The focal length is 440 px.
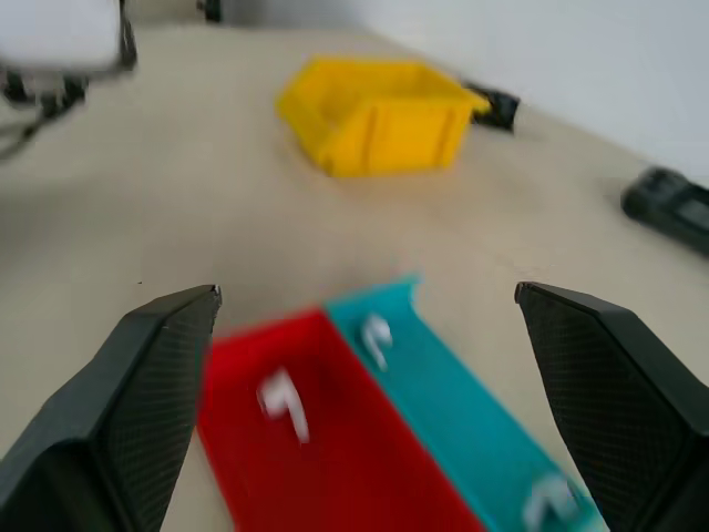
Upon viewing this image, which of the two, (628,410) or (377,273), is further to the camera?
(377,273)

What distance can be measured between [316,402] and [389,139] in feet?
0.886

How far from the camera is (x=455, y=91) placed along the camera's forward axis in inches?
18.24

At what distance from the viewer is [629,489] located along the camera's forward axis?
0.214ft

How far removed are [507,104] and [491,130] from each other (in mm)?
42

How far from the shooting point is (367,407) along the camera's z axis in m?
0.224

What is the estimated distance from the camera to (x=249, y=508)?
0.191 meters

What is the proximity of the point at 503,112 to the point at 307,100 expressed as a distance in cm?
27.4

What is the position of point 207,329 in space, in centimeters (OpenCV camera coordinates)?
(-3.0, 1.4, 9.4)

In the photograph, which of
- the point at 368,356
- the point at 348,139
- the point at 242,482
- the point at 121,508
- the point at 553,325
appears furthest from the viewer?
the point at 348,139

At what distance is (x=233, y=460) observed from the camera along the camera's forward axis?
206mm

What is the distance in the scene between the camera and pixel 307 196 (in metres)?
0.395

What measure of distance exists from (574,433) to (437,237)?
0.319m

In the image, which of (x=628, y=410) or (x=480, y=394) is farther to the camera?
(x=480, y=394)

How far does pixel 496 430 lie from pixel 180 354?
8.07 inches

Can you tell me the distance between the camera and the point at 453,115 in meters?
0.432

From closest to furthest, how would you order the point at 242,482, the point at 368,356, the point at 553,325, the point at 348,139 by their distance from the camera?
the point at 553,325 < the point at 242,482 < the point at 368,356 < the point at 348,139

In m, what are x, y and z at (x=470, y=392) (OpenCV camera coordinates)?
(0.070, 0.073, 0.251)

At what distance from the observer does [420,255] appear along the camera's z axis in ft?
1.187

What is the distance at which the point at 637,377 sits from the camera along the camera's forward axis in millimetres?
63

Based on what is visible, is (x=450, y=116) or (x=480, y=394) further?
(x=450, y=116)

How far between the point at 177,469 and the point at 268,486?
0.140m

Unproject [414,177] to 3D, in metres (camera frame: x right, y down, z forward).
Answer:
(0.070, -0.092, 0.461)
